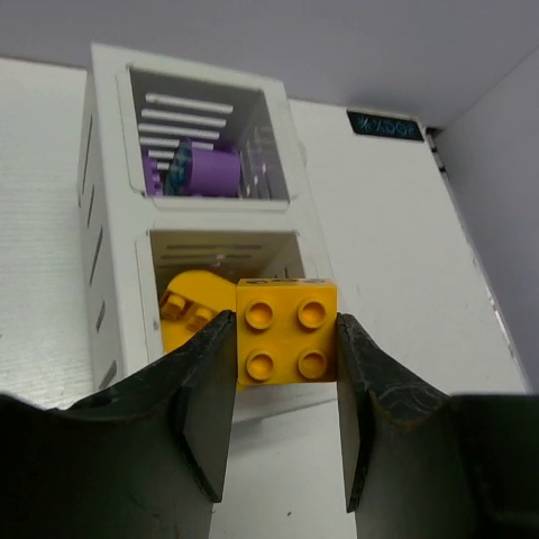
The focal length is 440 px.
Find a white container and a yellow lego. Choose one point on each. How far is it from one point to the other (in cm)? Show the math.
White container: pixel (146, 100), depth ≈ 24.0 cm
Yellow lego: pixel (285, 314), depth ≈ 13.7 cm
Gap in the image plane ≈ 13.4 cm
Depth gap = 24.0 - 13.7 = 10.3 cm
Straight-line distance = sqrt(gap in the image plane^2 + depth gap^2) = sqrt(13.4^2 + 10.3^2) = 16.9 cm
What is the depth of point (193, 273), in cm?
23.6
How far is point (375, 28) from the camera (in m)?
0.394
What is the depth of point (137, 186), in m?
0.195
